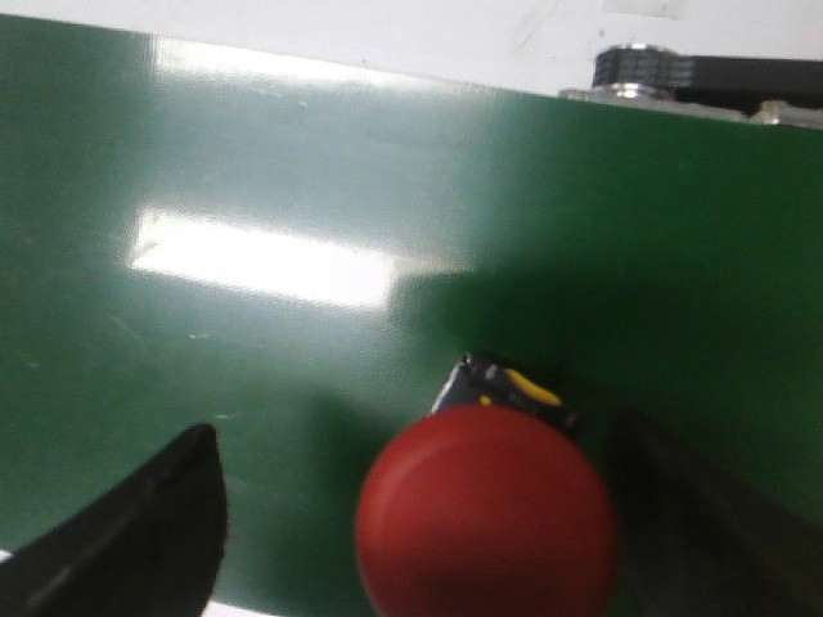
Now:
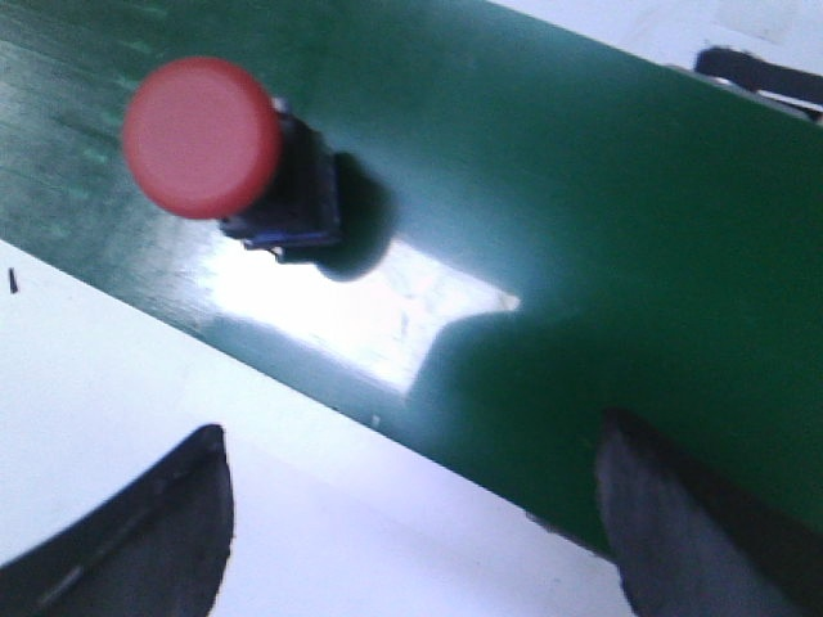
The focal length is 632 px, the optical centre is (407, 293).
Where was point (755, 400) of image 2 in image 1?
[762, 463]
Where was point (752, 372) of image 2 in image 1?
[751, 430]
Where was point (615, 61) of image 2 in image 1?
[504, 99]
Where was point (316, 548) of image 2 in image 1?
out of view
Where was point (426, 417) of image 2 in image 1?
hidden
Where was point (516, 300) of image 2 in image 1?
hidden
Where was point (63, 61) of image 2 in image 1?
out of view
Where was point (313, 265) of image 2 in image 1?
hidden
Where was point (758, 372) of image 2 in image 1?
[757, 429]
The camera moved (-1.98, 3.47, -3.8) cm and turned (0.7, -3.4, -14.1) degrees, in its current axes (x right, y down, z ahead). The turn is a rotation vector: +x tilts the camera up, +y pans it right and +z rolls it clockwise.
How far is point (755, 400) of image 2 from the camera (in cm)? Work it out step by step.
Match in image 1: (762, 463)
Lens distortion: small
With the camera's turn undone = (762, 463) rotated by (-0.7, 3.4, 14.1) degrees = (758, 567)
Disparity in y = 567 - 400 = 167 px
Pixels from centre = 567 - 293 = 274 px
Depth = (focal length · move down - pixels from centre · move ahead) / disparity = (632 · 3.47 - 274 · (-3.8)) / 167 = (2193.04 - (-1041.2)) / 167 = 3234.24 / 167 = 19.4 cm
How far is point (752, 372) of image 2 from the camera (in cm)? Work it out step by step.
Match in image 1: (751, 430)
Lens distortion: small
With the camera's turn undone = (751, 430) rotated by (-0.7, 3.4, 14.1) degrees = (755, 530)
Disparity in y = 530 - 372 = 158 px
Pixels from centre = 530 - 293 = 237 px
Depth = (focal length · move down - pixels from centre · move ahead) / disparity = (632 · 3.47 - 237 · (-3.8)) / 158 = (2193.04 - (-900.6)) / 158 = 3093.64 / 158 = 19.6 cm
